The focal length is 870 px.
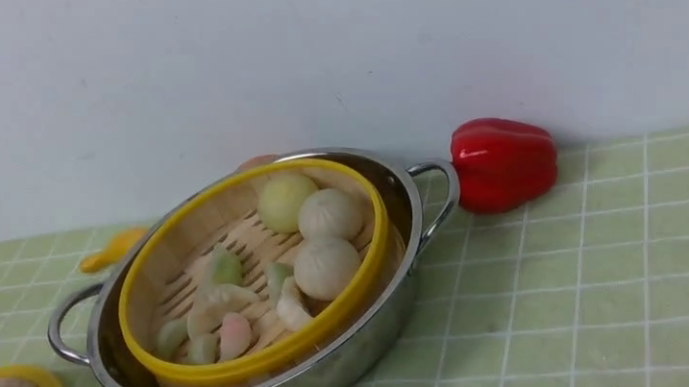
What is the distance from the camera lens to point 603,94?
0.72 m

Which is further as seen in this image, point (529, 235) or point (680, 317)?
point (529, 235)

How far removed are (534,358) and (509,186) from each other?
0.16 meters

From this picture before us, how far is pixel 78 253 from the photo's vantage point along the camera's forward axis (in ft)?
3.09

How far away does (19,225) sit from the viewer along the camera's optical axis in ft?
3.22

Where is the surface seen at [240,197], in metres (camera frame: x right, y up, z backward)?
(-0.087, -0.003, -0.742)

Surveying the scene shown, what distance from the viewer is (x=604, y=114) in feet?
2.40

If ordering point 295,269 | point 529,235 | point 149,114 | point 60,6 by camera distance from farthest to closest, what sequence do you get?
point 149,114
point 60,6
point 529,235
point 295,269

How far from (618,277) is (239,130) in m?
0.38

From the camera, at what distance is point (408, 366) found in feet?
2.08

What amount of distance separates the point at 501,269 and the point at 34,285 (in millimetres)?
514

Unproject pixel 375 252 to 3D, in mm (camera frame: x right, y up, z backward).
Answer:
(22, -42, -620)

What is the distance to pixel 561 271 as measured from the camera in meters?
0.65

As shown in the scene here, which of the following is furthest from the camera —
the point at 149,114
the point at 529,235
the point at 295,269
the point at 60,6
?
the point at 149,114

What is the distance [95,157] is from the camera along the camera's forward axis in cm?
88.3

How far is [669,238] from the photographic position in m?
0.63

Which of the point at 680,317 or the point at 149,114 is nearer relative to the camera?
the point at 680,317

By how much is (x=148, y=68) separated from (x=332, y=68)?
0.548ft

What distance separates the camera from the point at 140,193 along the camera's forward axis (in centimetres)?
90.8

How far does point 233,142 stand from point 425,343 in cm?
30.0

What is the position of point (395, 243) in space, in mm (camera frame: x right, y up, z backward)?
(38, -37, -649)

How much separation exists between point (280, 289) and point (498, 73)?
0.865 feet

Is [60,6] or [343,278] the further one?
[60,6]
